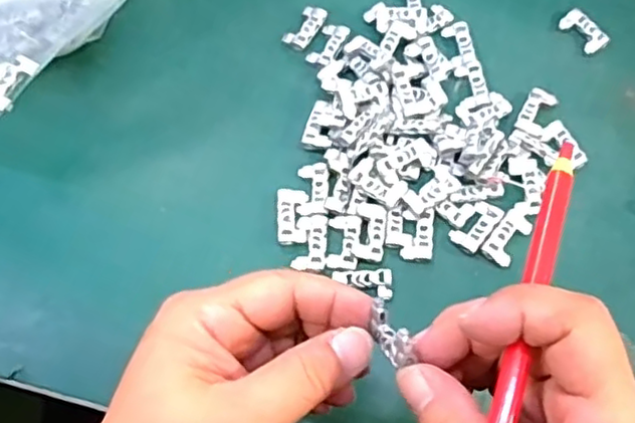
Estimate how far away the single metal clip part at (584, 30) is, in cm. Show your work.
Endpoints: (564, 14), (602, 49)
Real span ~ 3.2 cm
Span in pixels = sqrt((602 - 564)**2 + (49 - 14)**2) = 52 px
Focal length ~ 660 px
Distance from the camera = focal length * real span / span in pixels = 660 * 3.2 / 52 = 40.6 cm
